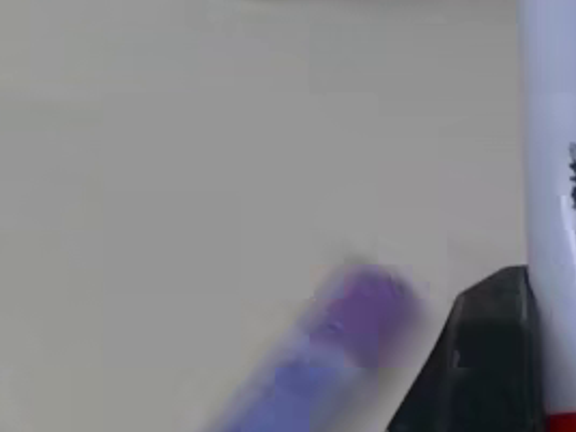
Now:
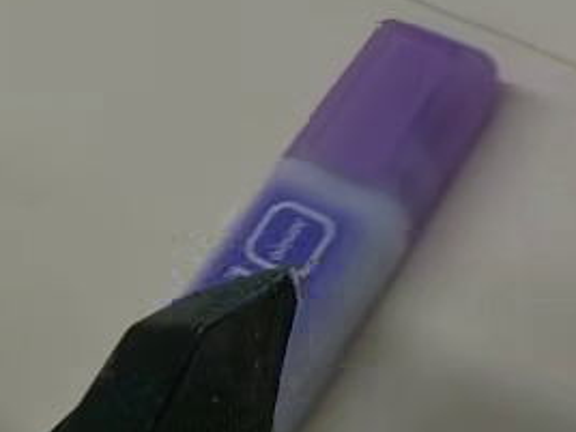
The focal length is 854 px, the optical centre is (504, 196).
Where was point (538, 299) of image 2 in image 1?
out of view
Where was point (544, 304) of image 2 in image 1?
out of view
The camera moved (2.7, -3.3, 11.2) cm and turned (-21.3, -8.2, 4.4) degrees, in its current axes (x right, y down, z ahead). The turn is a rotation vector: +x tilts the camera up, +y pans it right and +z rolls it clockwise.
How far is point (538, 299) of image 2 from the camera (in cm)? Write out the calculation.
Match in image 1: out of view, so can't triangulate
Depth: about 14.1 cm
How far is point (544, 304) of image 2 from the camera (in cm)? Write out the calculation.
Match in image 1: out of view, so can't triangulate
Depth: about 14.0 cm
